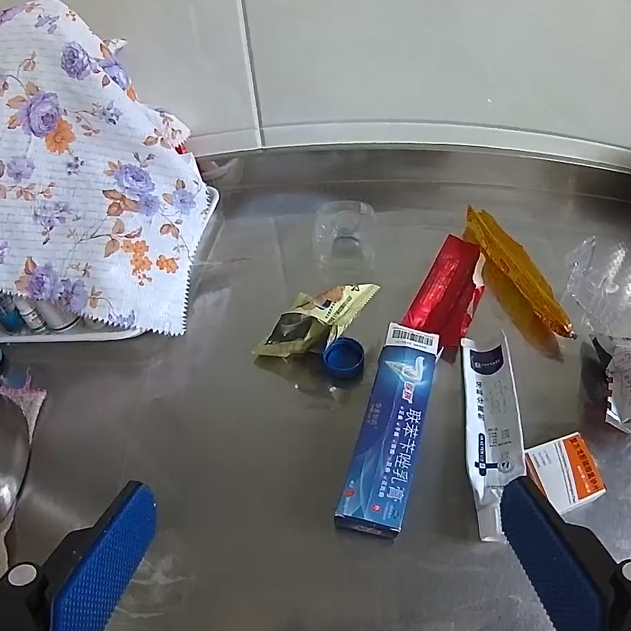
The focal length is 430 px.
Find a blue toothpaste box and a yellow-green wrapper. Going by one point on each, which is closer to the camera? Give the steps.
Blue toothpaste box: pixel (388, 433), depth ≈ 26.5 cm
Yellow-green wrapper: pixel (314, 318), depth ≈ 29.7 cm
Comparison: 26.5 < 29.7
Closer: blue toothpaste box
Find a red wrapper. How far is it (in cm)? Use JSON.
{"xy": [446, 294], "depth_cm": 36.5}
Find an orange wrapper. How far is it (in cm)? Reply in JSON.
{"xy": [519, 273], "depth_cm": 35.5}
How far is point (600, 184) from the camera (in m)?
0.48
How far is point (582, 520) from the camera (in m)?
0.24
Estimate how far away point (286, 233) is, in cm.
44.9
